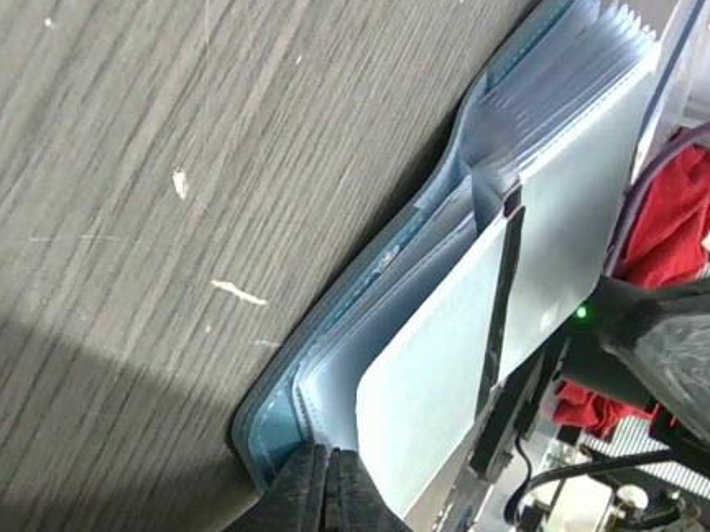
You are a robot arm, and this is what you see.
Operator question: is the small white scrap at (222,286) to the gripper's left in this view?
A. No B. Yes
B
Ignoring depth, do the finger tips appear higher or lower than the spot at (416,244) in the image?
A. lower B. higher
A
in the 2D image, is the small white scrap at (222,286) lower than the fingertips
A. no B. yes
A
